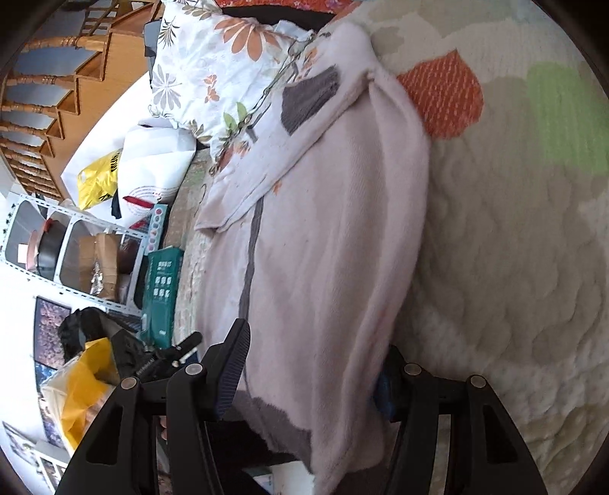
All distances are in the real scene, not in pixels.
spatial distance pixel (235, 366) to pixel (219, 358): 10 millimetres
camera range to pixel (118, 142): 779 millimetres
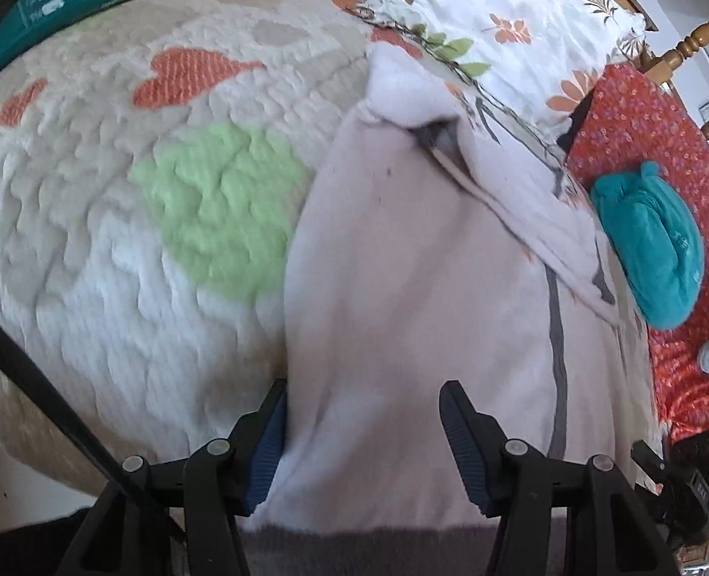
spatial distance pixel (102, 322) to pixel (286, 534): 115 millimetres
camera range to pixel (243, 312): 115 millimetres
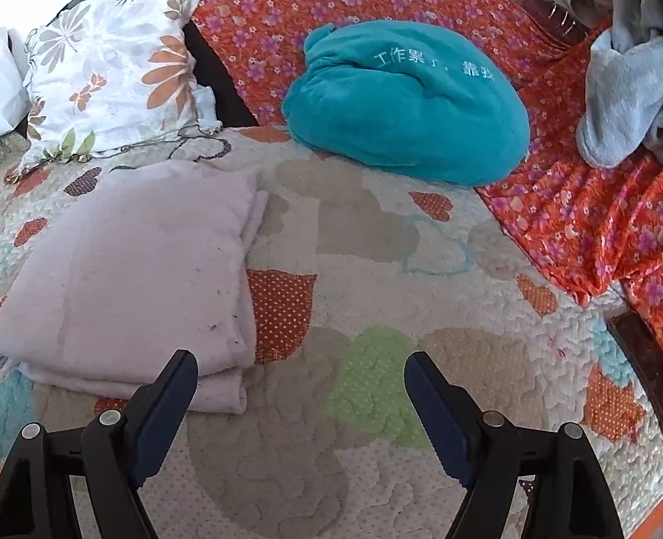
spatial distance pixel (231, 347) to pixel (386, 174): 318 millimetres
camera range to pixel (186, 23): 377 millimetres
